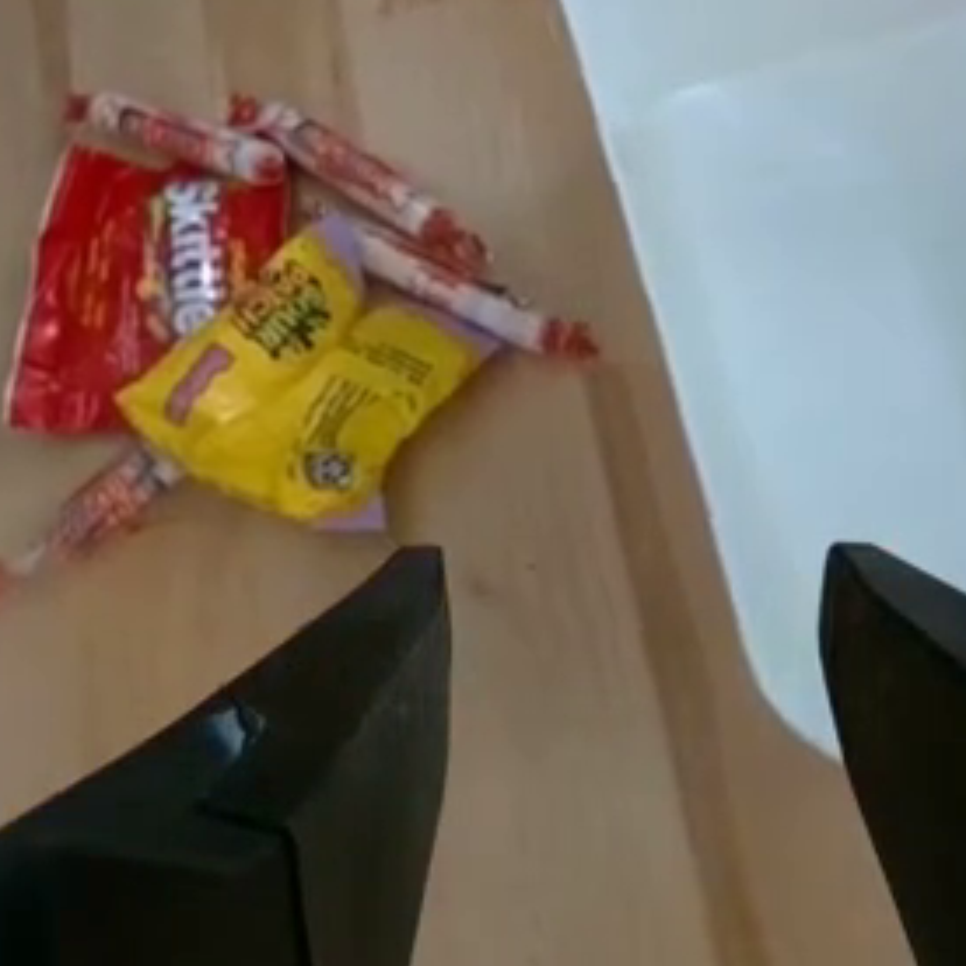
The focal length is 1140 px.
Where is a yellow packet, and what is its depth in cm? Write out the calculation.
Position in the image: (232, 365)
Edge pixels: (150, 440), (359, 249)
Size in the image = sqrt((359 - 150)^2 + (440 - 249)^2) = 283 px
Real size ≈ 6.9 cm
Distance from the camera = focal length * real size / size in the image = 1140 * 6.9 / 283 = 27.8 cm
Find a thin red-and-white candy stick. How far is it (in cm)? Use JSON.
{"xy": [194, 141], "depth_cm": 31.4}
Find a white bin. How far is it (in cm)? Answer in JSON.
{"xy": [887, 64], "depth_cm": 29.8}
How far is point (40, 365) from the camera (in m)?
0.298
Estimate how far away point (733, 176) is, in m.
0.294
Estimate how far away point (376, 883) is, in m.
0.076
